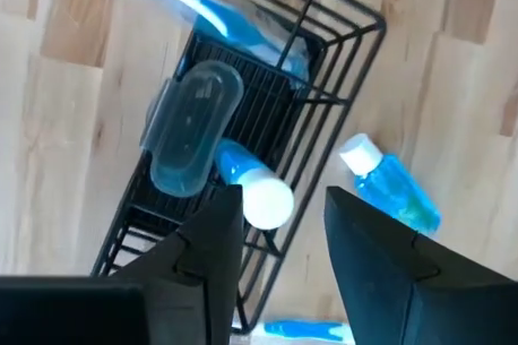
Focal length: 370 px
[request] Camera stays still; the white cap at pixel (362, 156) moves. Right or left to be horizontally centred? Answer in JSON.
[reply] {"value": "left"}
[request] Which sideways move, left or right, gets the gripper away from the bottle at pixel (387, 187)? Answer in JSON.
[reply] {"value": "left"}
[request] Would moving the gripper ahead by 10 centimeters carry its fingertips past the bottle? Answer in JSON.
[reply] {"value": false}
